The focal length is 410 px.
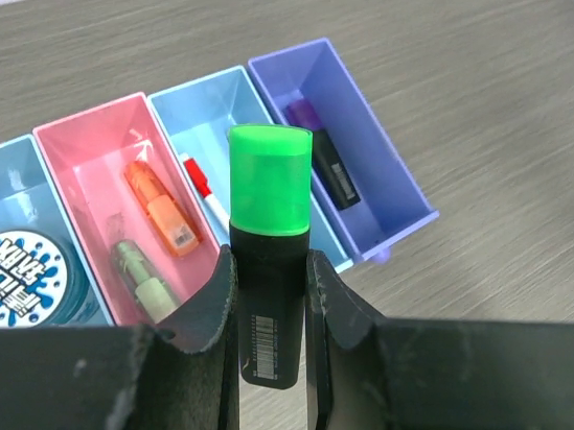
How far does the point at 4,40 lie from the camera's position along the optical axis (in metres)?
0.34

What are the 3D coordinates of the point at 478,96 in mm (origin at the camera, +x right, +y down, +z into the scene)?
(204, -126, 431)

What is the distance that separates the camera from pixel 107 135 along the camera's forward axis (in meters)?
0.30

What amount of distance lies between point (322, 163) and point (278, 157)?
237 mm

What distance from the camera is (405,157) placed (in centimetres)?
39.3

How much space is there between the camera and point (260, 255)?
0.13 meters

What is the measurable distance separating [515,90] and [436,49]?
0.330 feet

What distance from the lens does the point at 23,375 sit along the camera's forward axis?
3.2cm

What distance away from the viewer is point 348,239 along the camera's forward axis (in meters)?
0.28

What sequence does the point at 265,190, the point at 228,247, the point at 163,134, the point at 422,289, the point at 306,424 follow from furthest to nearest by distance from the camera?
the point at 422,289 → the point at 306,424 → the point at 163,134 → the point at 228,247 → the point at 265,190

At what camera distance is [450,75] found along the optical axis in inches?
16.96

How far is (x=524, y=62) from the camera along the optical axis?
1.504ft

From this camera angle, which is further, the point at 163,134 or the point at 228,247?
the point at 163,134

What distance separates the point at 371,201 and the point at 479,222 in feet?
0.38

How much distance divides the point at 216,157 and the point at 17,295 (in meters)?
0.18

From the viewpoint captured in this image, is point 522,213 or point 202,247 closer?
point 202,247

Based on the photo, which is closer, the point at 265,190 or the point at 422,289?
the point at 265,190

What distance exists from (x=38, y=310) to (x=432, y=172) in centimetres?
33.9

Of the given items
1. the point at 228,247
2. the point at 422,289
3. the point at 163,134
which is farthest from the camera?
the point at 422,289

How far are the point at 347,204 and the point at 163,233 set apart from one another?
15.3cm

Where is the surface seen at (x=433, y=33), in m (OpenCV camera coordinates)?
(0.160, -0.198, 0.441)

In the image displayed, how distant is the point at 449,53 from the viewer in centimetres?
43.8

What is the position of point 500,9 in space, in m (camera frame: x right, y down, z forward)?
(0.250, -0.241, 0.472)
